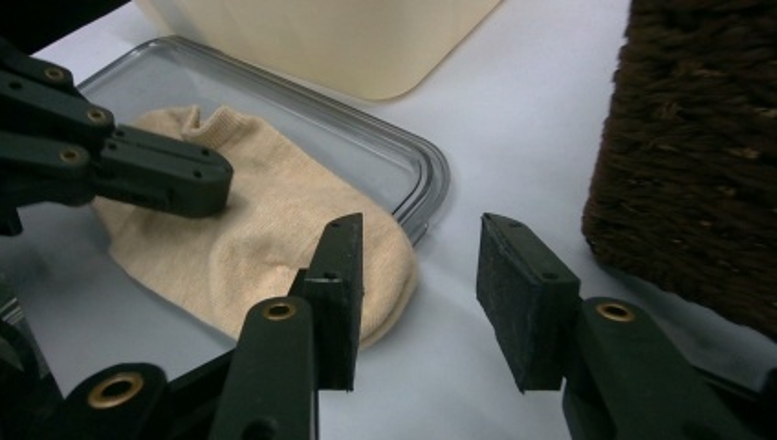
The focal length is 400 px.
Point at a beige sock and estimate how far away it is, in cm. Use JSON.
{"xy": [218, 261], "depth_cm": 13.3}
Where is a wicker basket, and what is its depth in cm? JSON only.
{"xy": [680, 215], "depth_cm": 10.2}
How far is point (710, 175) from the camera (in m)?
0.090
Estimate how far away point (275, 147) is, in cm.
17.2
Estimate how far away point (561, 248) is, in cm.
14.2
